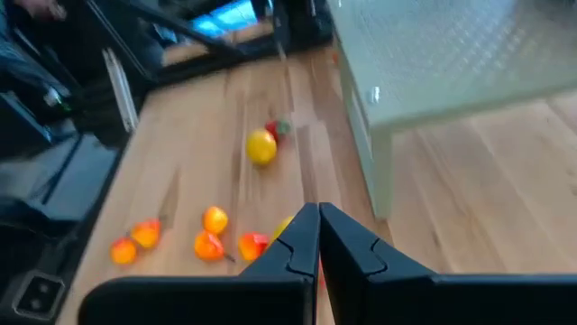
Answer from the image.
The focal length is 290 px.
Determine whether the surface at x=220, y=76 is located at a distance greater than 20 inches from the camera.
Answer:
Yep.
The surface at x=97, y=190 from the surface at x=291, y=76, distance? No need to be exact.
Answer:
Roughly 15 inches.
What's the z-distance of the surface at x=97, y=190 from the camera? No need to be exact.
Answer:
Around 19 inches.
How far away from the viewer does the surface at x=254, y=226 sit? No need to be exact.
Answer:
The camera is 14 inches from the surface at x=254, y=226.
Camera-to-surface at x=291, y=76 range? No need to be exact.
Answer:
21 inches from the camera.
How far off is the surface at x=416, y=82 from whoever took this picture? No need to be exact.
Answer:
Its depth is about 8 inches.
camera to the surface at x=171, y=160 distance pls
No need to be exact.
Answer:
Somewhere near 19 inches.
